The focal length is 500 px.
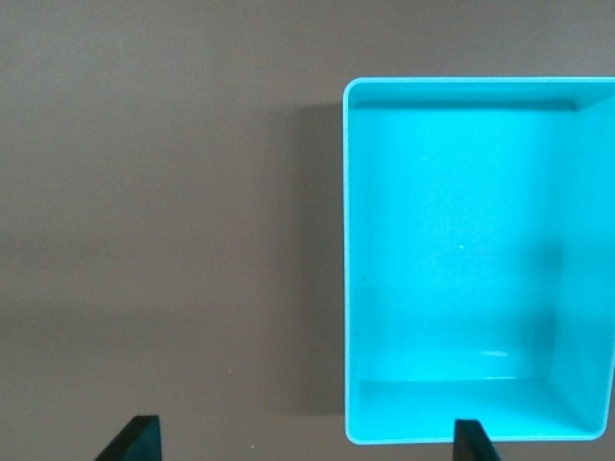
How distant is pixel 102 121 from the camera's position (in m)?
0.501

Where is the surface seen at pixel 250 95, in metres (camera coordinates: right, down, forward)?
(-0.053, -0.128, 0.487)

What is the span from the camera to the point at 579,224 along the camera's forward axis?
467 millimetres

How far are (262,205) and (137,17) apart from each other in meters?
0.208

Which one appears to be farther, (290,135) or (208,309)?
(208,309)

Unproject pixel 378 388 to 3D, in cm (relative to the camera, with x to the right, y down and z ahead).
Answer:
(7.6, 17.0, 52.5)

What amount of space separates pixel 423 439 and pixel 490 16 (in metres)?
0.396

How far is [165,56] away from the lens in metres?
0.486

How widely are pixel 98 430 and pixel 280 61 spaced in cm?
44.4

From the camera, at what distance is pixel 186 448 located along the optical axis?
56.1 cm

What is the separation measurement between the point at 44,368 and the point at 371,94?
17.66 inches

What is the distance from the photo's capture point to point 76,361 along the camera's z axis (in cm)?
54.9

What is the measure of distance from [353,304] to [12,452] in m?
0.422

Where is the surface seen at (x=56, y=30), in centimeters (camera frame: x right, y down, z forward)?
(-23.4, -18.7, 48.8)

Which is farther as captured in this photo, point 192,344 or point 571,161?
point 192,344

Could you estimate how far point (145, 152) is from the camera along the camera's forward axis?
19.83 inches

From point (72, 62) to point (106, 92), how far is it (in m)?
0.040

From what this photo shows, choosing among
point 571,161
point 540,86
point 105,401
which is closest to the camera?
point 540,86

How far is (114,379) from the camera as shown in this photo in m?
0.550

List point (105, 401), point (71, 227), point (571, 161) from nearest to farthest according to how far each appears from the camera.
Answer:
1. point (571, 161)
2. point (71, 227)
3. point (105, 401)

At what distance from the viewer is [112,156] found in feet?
1.661

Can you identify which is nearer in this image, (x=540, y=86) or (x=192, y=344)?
(x=540, y=86)

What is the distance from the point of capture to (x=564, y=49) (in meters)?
0.460
